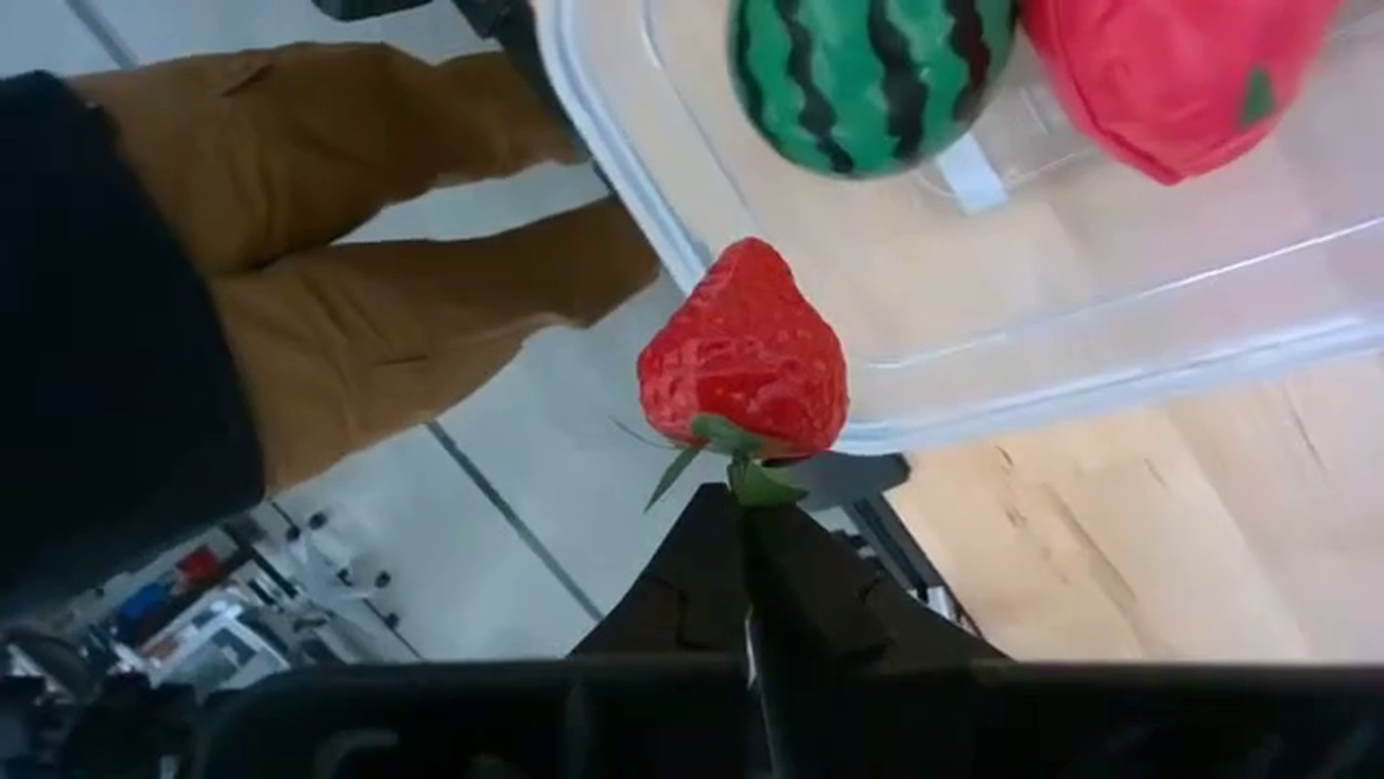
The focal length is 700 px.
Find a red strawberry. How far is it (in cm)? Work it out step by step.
Location: (742, 355)
Edges: (678, 309), (835, 438)
Size in the image = √((835 − 678)² + (438 − 309)²) = 203 px
Physical size ≈ 3.1 cm
Distance = focal length × physical size / size in the image = 700 × 3.1 / 203 = 10.7 cm
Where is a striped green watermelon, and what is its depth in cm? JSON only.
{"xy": [870, 78], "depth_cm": 13.7}
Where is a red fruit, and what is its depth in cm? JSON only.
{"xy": [1181, 78], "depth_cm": 12.3}
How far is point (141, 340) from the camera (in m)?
0.511
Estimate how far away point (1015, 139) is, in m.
0.183
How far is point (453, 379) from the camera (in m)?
0.731
